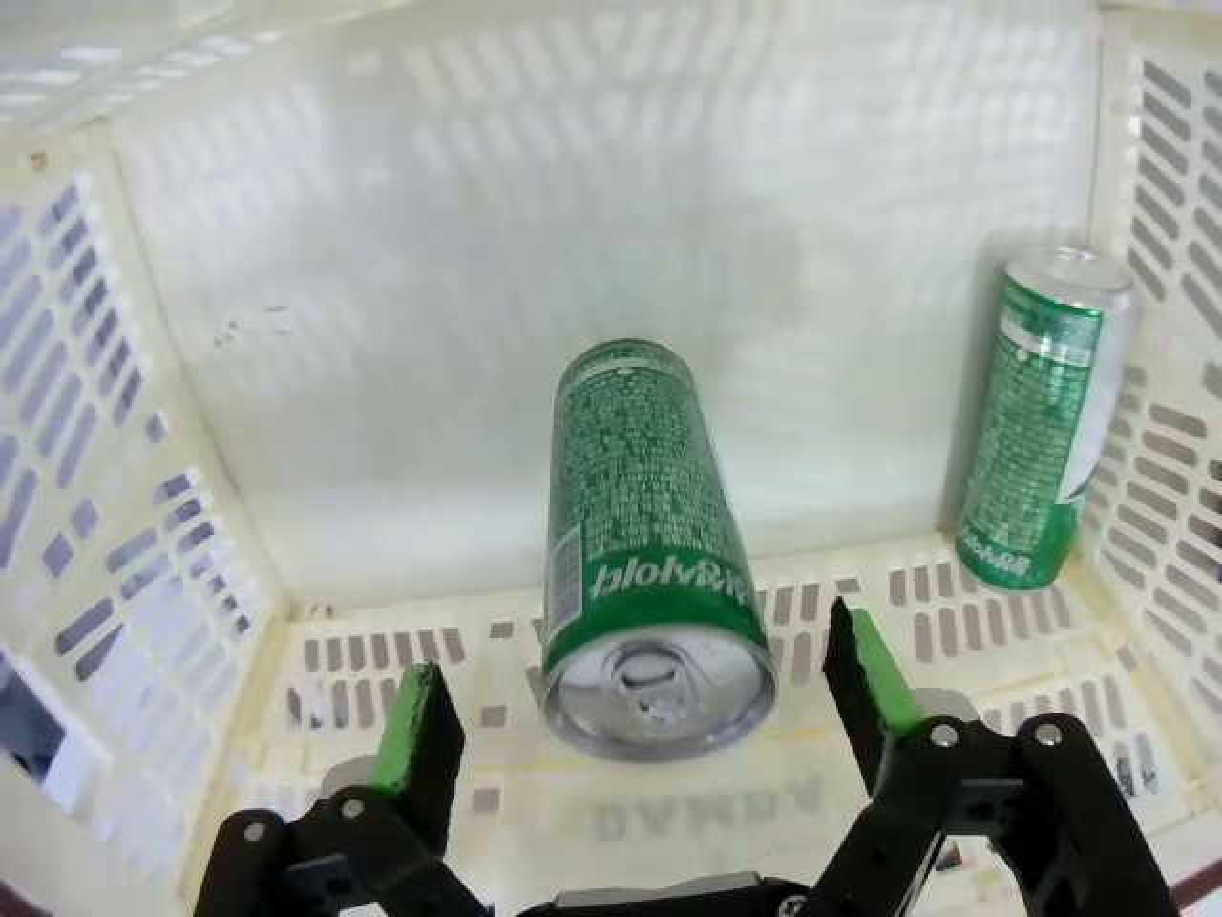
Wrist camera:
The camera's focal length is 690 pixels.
The width across the green drink can at (659, 673) works out to 4.7 centimetres.
